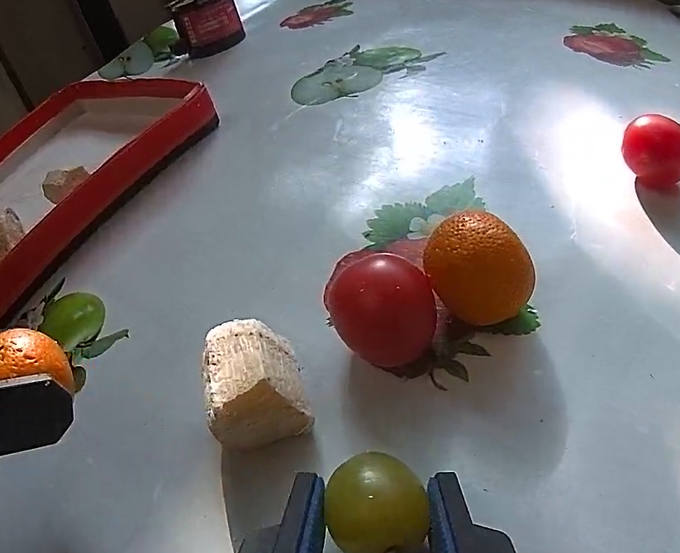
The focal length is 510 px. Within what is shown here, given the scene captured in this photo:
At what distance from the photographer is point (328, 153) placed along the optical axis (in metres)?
0.250

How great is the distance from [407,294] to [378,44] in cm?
27.4

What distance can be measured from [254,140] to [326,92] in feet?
0.191

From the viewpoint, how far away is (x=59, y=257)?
245 mm

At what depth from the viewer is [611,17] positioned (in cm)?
33.6

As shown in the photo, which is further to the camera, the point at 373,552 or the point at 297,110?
the point at 297,110

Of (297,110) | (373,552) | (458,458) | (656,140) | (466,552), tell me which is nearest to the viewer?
(466,552)

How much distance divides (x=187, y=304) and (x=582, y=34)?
323 mm

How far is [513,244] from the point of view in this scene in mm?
140

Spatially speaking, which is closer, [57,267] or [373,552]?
[373,552]

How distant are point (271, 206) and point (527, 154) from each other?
118 millimetres

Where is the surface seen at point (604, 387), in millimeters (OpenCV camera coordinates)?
(78, 31, 133)

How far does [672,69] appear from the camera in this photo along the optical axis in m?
0.261

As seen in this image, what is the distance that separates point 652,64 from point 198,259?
0.981 ft

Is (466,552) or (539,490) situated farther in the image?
(539,490)

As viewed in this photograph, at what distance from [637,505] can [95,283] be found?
9.27 inches

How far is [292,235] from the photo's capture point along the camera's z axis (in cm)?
21.1

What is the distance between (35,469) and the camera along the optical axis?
0.520ft

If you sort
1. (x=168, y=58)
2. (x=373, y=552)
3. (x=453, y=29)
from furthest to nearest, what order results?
(x=168, y=58), (x=453, y=29), (x=373, y=552)

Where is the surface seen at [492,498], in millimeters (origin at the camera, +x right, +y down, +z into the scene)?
(39, 57, 119)

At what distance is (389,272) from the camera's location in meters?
0.145

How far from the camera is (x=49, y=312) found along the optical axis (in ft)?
0.723

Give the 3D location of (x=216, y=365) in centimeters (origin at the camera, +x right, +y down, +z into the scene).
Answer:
(-3.4, 2.4, 13.5)
